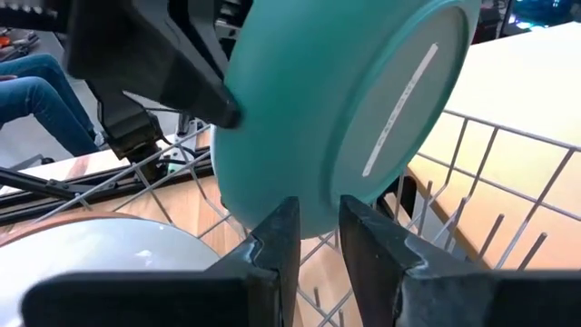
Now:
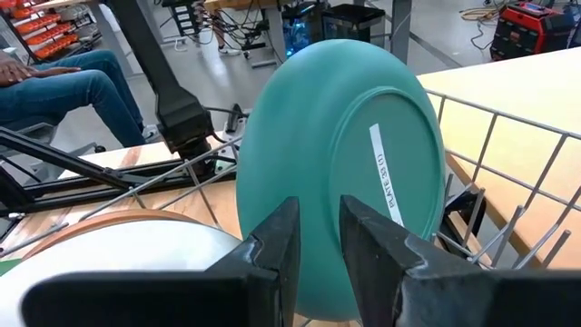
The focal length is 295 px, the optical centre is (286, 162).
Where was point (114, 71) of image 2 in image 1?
[56, 77]
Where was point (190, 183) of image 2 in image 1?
[142, 188]
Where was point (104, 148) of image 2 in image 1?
[52, 159]
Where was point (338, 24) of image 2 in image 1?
hidden
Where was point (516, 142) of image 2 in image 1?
[443, 126]
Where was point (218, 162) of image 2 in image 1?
[170, 165]
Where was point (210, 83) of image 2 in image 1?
hidden
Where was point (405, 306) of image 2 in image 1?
on the gripper
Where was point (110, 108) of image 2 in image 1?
[54, 117]
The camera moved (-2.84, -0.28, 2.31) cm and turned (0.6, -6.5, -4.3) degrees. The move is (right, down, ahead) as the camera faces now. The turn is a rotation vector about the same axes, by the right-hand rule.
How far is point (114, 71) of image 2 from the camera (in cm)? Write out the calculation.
Same point in image 1: (56, 77)
Lens distortion: small
Corrected for the turn = (56, 77) rotated by (-0.6, 6.5, 4.3) degrees = (112, 72)
Disparity in x = 112 - 114 = -2 px, too small to triangulate
Estimated depth ~ 163.7 cm
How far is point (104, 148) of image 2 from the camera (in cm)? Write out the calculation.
Same point in image 1: (52, 159)
Lens distortion: small
Corrected for the turn = (52, 159) rotated by (-0.6, 6.5, 4.3) degrees = (103, 147)
Disparity in x = 103 - 104 = -1 px, too small to triangulate
Estimated depth ~ 203.2 cm
